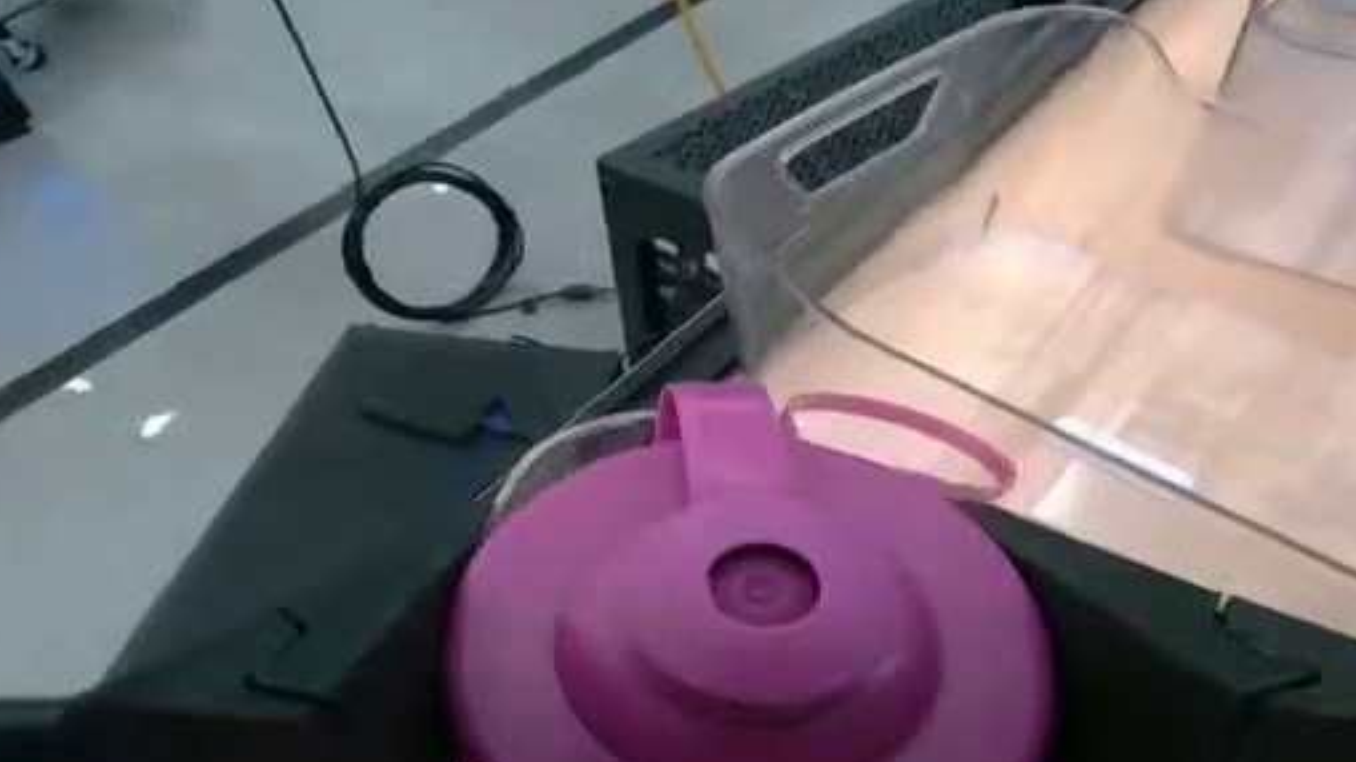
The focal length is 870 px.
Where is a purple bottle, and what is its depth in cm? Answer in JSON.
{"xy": [752, 672], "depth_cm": 6.9}
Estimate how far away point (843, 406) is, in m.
0.27
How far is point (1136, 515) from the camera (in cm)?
24.0
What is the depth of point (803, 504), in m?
0.08
